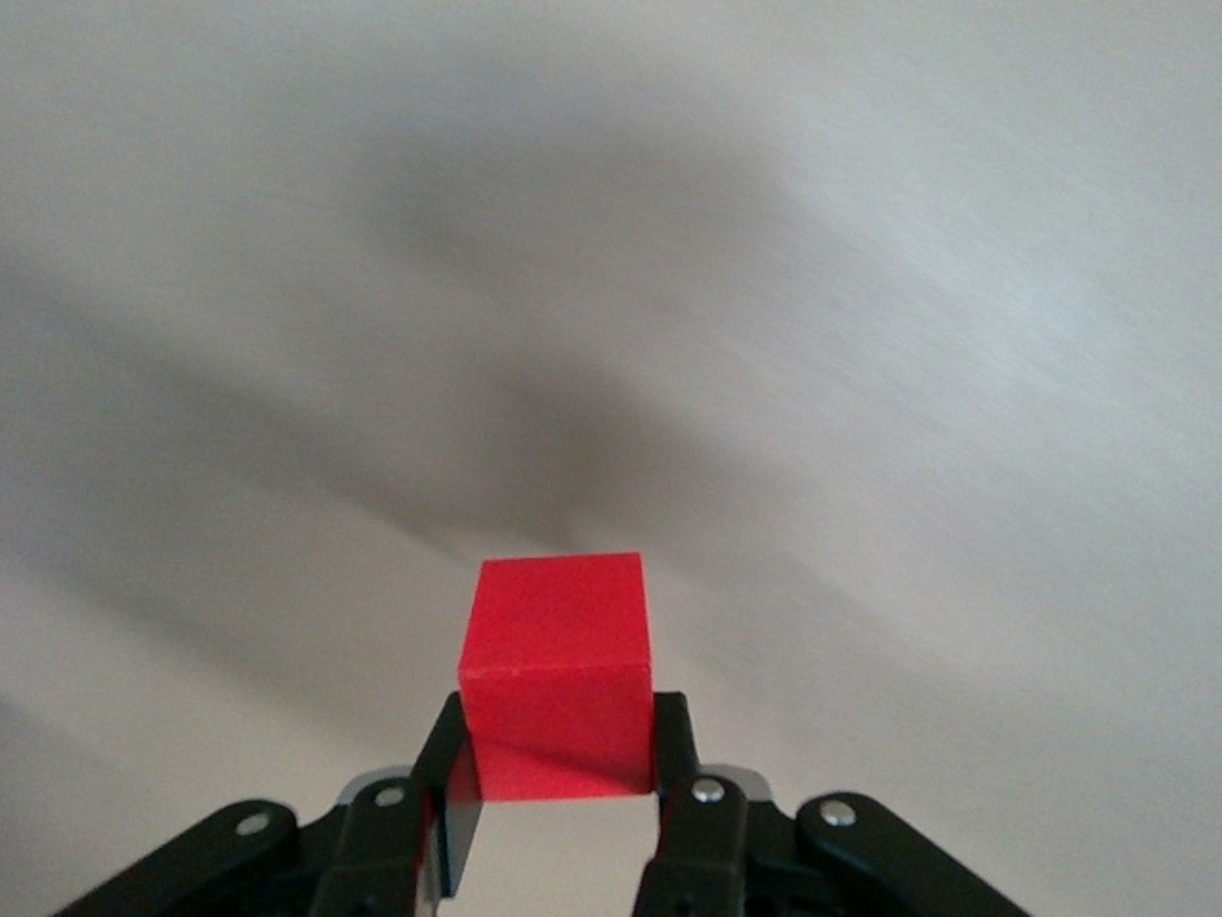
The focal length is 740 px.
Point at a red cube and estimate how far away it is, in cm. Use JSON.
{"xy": [554, 667], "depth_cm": 12.8}
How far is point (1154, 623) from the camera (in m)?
0.21
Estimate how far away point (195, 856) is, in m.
0.10
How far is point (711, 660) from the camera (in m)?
0.24
